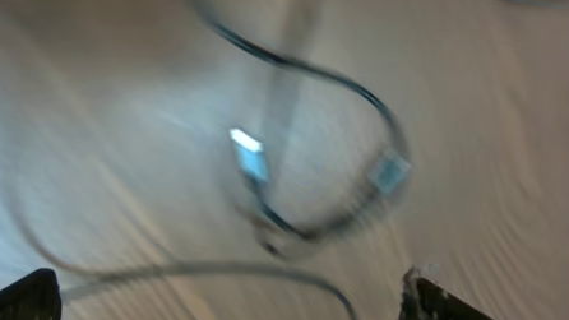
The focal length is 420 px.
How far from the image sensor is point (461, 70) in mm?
308

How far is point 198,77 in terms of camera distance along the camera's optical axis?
251mm

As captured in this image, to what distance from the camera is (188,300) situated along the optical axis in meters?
0.307

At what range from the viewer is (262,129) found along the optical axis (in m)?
0.276

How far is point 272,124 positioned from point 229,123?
0.097ft

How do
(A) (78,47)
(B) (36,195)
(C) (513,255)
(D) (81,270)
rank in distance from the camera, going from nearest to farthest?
(A) (78,47), (B) (36,195), (D) (81,270), (C) (513,255)

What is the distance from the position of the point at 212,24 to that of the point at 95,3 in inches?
2.66

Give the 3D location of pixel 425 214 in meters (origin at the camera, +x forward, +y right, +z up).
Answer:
(0.346, 0.111, -0.044)

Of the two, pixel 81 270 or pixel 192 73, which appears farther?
pixel 81 270

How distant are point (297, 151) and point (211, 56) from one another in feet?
0.290

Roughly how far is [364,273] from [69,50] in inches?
10.78

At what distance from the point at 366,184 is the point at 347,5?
129 millimetres

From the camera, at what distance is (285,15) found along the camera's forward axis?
255 millimetres

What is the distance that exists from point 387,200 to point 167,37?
0.202 meters

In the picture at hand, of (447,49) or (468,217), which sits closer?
(447,49)

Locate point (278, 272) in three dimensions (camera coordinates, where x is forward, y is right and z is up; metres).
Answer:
(0.323, -0.005, -0.086)

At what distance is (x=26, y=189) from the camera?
242 millimetres

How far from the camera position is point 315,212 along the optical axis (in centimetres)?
31.4

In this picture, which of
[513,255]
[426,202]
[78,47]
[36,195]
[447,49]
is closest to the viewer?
[78,47]

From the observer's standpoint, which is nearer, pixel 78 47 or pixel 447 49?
pixel 78 47

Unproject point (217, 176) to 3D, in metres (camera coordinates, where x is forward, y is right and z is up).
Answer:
(0.279, -0.046, -0.011)

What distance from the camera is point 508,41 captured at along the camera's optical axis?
31.2cm

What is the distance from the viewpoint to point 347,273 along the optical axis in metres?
0.344
